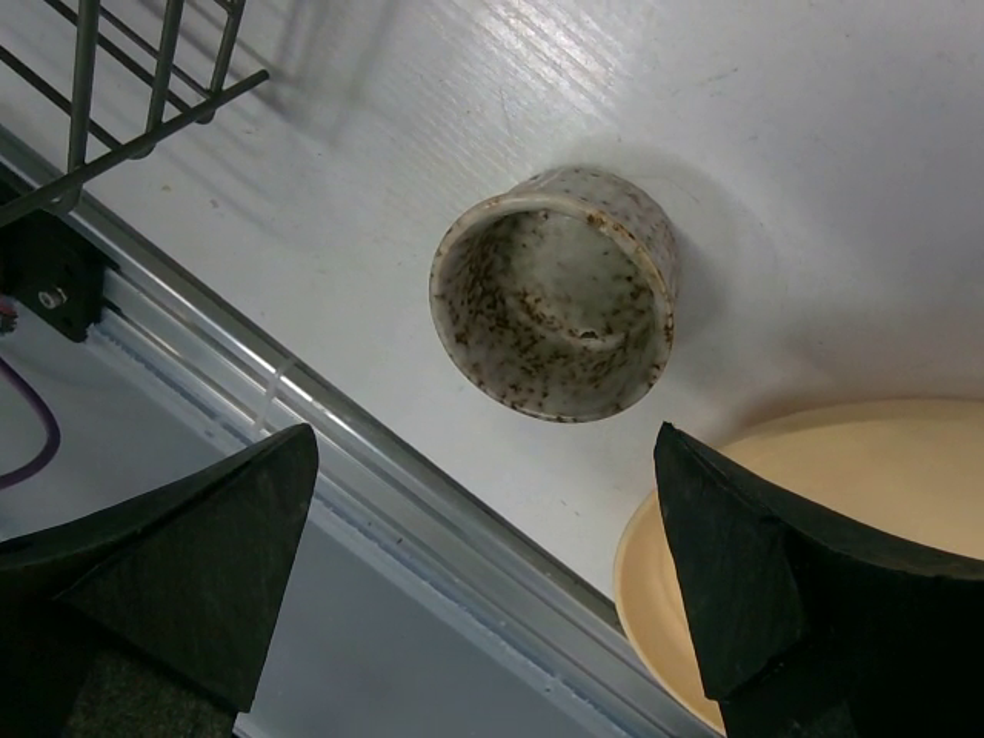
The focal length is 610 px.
Is the strip of image to the left of the yellow plate at (894,465) narrower than the strip to its right? no
After the wrist spins the camera 360 degrees about its viewing axis, where does the yellow plate at (894,465) appear, left or right? right
